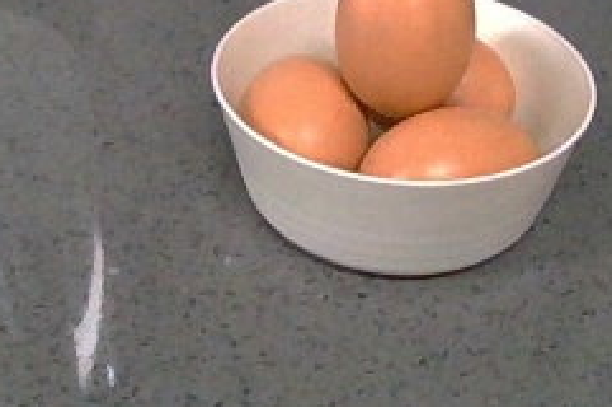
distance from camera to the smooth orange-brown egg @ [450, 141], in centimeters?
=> The smooth orange-brown egg @ [450, 141] sits about 28.9 cm away.
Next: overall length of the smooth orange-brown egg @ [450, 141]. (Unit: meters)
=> Roughly 0.047 m at its longest.
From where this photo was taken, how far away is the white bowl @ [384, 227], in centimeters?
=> It's about 28.2 cm away.
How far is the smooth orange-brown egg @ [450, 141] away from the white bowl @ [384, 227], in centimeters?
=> That's roughly 3.2 cm.
